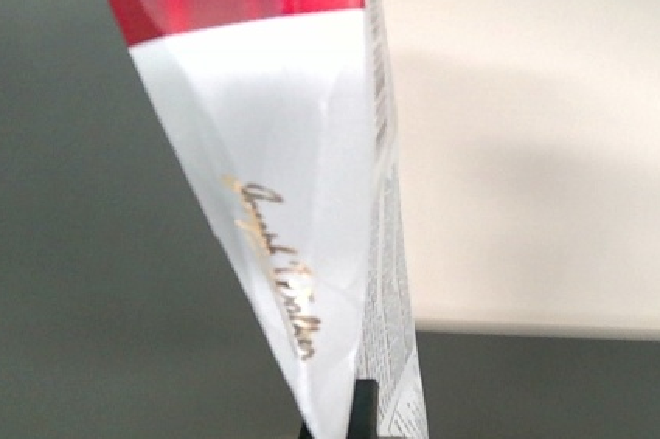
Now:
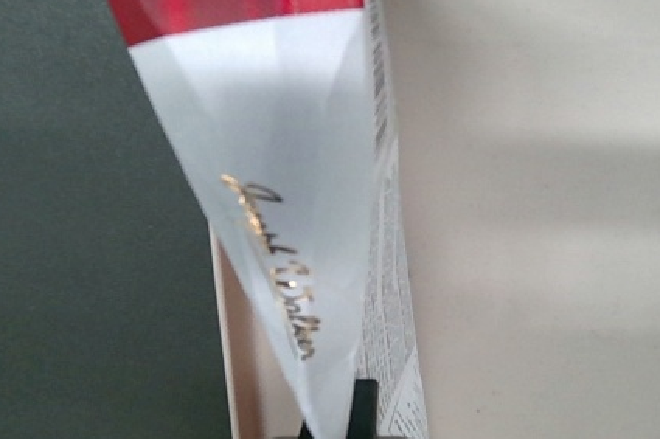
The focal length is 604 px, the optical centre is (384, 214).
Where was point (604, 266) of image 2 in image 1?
[486, 139]
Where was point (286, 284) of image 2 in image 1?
moved
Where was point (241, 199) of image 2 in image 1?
moved
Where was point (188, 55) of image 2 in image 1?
moved
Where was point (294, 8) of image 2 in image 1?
moved
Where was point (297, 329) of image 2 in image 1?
moved
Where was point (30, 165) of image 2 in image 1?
hidden
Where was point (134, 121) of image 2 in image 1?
hidden
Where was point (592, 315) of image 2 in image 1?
[477, 167]
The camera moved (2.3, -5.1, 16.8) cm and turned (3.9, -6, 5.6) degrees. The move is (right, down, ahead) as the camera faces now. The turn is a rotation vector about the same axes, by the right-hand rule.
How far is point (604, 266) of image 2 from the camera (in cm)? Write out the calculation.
Match in image 1: (486, 139)
Lens distortion: small
With the camera's turn undone = (486, 139) rotated by (-3.9, 6, -5.6) degrees = (545, 166)
Shift in y = 166 − 266 = -100 px
Pixels from centre = 166 − 214 = -48 px
Depth = (focal length × move down − pixels from centre × move ahead) / shift = (604 × (-5.1) − (-48) × 16.8) / (-100) = (-3080.4 − (-806.4)) / (-100) = -2274 / (-100) = 22.7 cm
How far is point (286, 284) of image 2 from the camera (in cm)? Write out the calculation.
Match in image 1: it moved, so can't triangulate
Depth ≈ 11.1 cm
